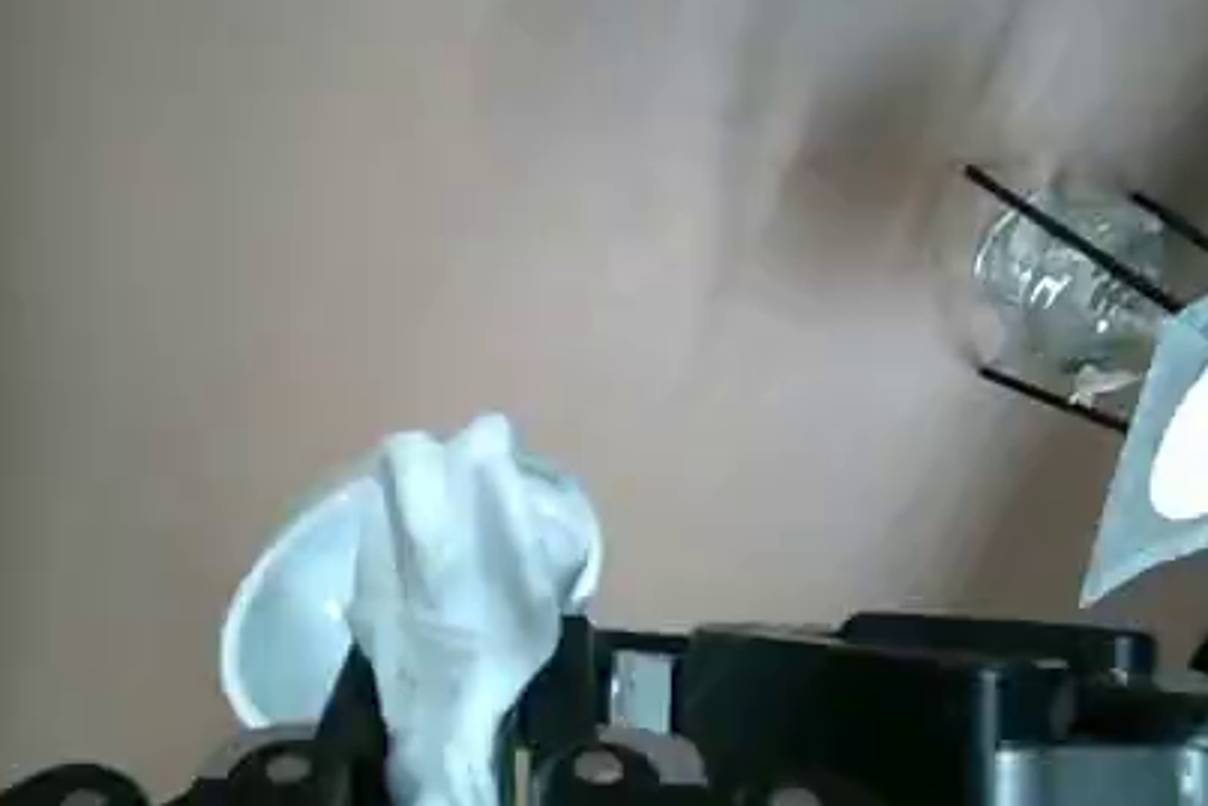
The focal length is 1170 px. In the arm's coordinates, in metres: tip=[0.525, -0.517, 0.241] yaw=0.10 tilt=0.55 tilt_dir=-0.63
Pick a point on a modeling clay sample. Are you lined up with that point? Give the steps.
Modeling clay sample: at (454, 621)
Where the gripper would land: (196, 135)
Gap right in the image ≈ -0.007 m (as if seen from straight overhead; perspective puts the point's pixel right of the landing spot)
Gap up in the image ≈ 0.022 m (as if seen from straight overhead; perspective puts the point's pixel below the landing spot)
Image right, in the arm's axes = (cos(yaw), sin(yaw)) = (cos(0.10), sin(0.10)) = (0.995, 0.100)
Image up, in the arm's axes = (-sin(yaw), cos(yaw)) = (-0.100, 0.995)
Move = gap right · image right + gap up · image up = -0.007 · (0.995, 0.100) + 0.022 · (-0.100, 0.995) = (-0.009, 0.021) m
Target = tip + move = (0.525, -0.517) + (-0.009, 0.021) = (0.516, -0.496) m
Distance to move = √((-0.009)² + 0.021²) = 0.023 m
Lined up (within 0.02 m)? 0.023 ≥ 0.02, so no
